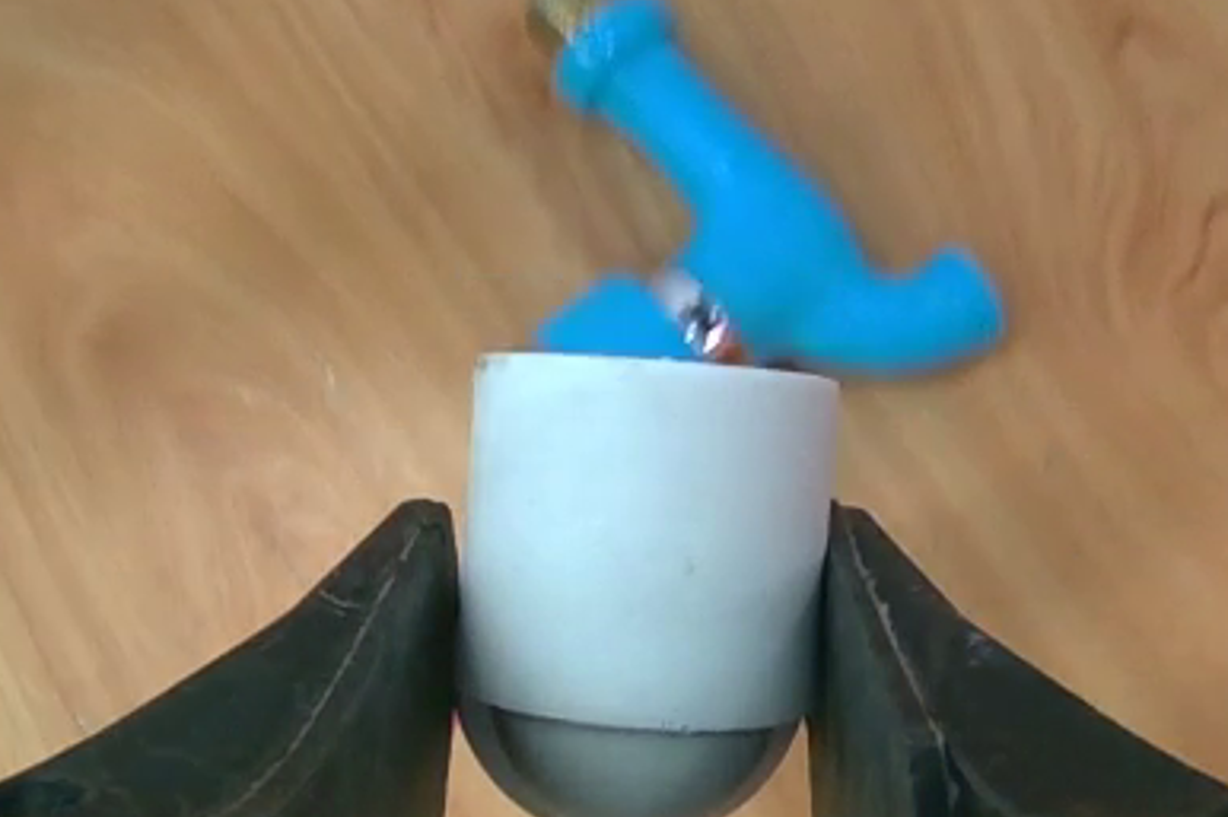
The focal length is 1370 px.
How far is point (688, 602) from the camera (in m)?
0.111
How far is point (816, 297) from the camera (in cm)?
25.2
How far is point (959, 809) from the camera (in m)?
0.069
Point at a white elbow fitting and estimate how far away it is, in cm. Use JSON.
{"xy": [653, 462], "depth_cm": 11.1}
